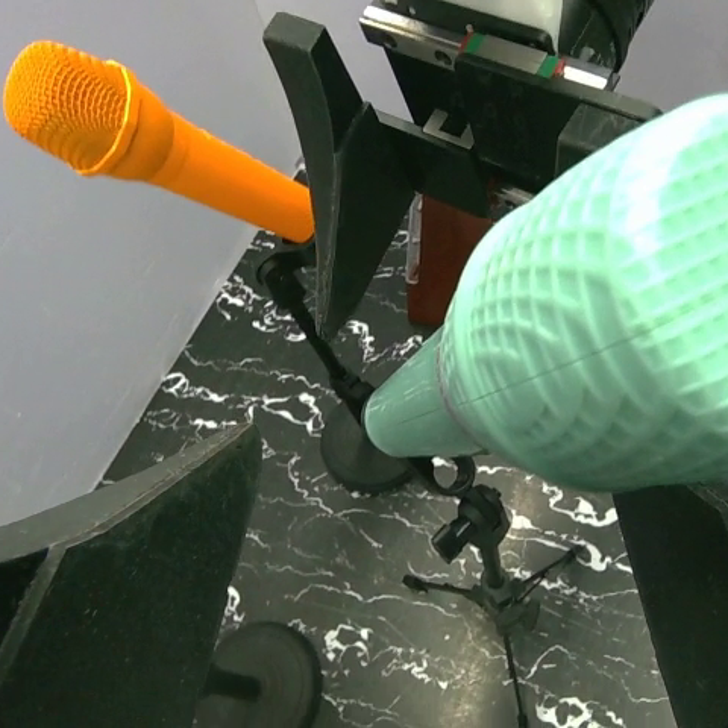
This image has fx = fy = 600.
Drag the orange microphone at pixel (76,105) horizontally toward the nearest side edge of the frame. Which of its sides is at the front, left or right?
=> left
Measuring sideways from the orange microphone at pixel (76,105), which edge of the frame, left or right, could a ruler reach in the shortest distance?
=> left
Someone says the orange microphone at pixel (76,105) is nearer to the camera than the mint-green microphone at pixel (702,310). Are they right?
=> no
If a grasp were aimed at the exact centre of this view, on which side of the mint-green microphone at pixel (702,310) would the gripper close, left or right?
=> left
